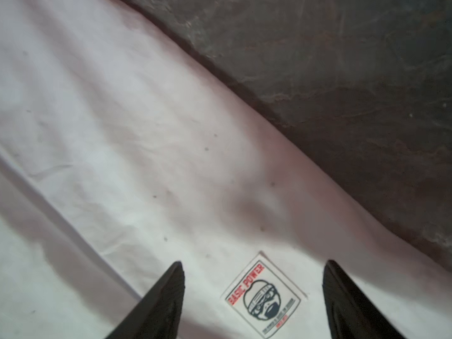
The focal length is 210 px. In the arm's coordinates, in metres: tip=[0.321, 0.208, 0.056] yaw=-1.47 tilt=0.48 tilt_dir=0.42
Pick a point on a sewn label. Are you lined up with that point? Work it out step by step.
Sewn label: pixel (262, 295)
Going straight down, the gripper lands at: (258, 237)
Error right in the image ≈ 0.001 m
Error up in the image ≈ -0.036 m
Image right, in the arm's axes = (cos(yaw), sin(yaw)) = (cos(-1.47), sin(-1.47)) = (0.101, -0.995)
Image up, in the arm's axes = (-sin(yaw), cos(yaw)) = (0.995, 0.101)
Move = error right × image right + error up × image up = 0.001 × (0.101, -0.995) + (-0.036) × (0.995, 0.101) = (-0.036, -0.005) m
Target = tip + move = (0.321, 0.208) + (-0.036, -0.005) = (0.285, 0.203) m
Length of the move = √((-0.036)² + (-0.005)²) = 0.036 m
Lined up (within 0.02 m)? 0.036 ≥ 0.02, so no
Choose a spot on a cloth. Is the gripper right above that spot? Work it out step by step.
Cloth: pixel (121, 169)
Going straight down, the gripper lands at: (258, 237)
Error right in the image ≈ -0.087 m
Error up in the image ≈ 0.041 m
Image right, in the arm's axes = (cos(yaw), sin(yaw)) = (cos(-1.47), sin(-1.47)) = (0.101, -0.995)
Image up, in the arm's axes = (-sin(yaw), cos(yaw)) = (0.995, 0.101)
Move = error right × image right + error up × image up = -0.087 × (0.101, -0.995) + 0.041 × (0.995, 0.101) = (0.032, 0.091) m
Target = tip + move = (0.321, 0.208) + (0.032, 0.091) = (0.353, 0.299) m
Length of the move = √(0.032² + 0.091²) = 0.096 m
Lined up (within 0.02 m)? 0.096 ≥ 0.02, so no
